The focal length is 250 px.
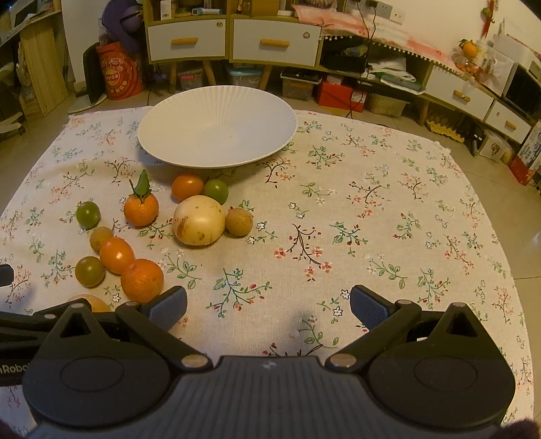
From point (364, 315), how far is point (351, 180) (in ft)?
0.74

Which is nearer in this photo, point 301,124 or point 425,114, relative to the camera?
point 301,124

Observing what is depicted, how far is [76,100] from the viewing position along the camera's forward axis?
1.10m

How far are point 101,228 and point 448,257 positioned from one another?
0.38 meters

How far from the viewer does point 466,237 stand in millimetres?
265

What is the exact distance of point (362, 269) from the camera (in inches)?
8.99

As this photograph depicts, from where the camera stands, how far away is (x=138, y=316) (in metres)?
0.07

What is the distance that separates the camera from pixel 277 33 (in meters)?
0.81

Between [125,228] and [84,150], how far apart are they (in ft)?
0.63

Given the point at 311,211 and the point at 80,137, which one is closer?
the point at 311,211

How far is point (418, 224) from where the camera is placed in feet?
0.88

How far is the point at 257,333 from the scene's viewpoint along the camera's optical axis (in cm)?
18.8

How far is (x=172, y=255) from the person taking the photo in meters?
0.23

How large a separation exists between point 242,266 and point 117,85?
1355 mm

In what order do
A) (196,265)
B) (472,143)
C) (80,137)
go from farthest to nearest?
(472,143) > (80,137) > (196,265)

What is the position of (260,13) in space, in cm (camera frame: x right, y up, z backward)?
(-3.4, 88.3, -74.2)

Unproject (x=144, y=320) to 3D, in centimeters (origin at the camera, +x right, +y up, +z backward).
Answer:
(-4.1, -3.1, -7.3)

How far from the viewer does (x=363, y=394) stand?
43 millimetres

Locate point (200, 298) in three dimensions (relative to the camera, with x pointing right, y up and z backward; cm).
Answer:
(-5.9, -6.0, -20.8)

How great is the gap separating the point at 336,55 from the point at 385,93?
316 mm

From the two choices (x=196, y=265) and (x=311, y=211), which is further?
(x=311, y=211)

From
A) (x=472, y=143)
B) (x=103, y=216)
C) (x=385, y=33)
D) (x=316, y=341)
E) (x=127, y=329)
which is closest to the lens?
(x=127, y=329)
